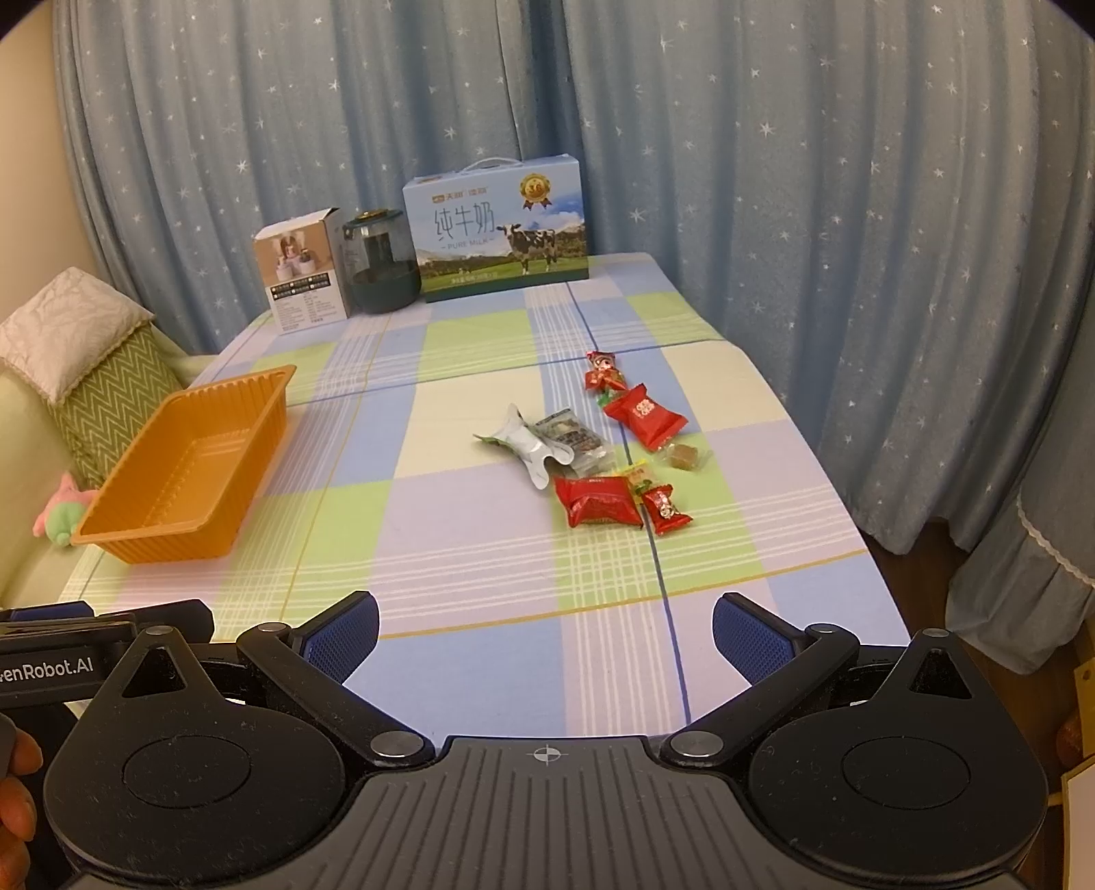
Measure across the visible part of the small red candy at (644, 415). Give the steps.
Actual size ≈ 6.3 cm
Edges: (621, 395), (670, 437)
Size in pixels = √((670 − 621)² + (437 − 395)²) = 65 px
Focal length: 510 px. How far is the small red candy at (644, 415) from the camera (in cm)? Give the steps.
Depth = focal length × actual size ÷ size in pixels = 510 × 6.3 ÷ 65 = 49.4 cm
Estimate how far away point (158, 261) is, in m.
1.168
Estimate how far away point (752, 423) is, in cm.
47.7
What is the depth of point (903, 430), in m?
1.022
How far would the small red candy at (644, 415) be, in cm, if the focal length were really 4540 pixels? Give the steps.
Depth = focal length × actual size ÷ size in pixels = 4540 × 6.3 ÷ 65 = 440.0 cm
